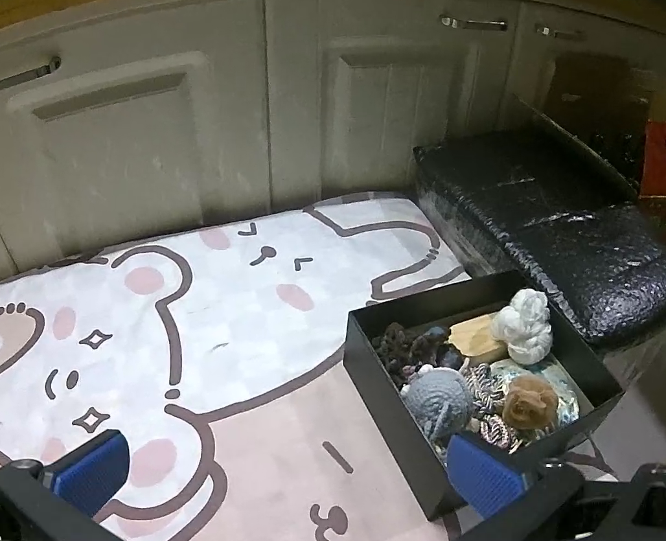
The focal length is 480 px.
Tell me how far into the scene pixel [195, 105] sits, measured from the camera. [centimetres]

51.8 centimetres

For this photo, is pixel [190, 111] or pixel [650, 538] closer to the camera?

Pixel [650, 538]

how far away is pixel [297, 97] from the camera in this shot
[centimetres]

55.6 centimetres

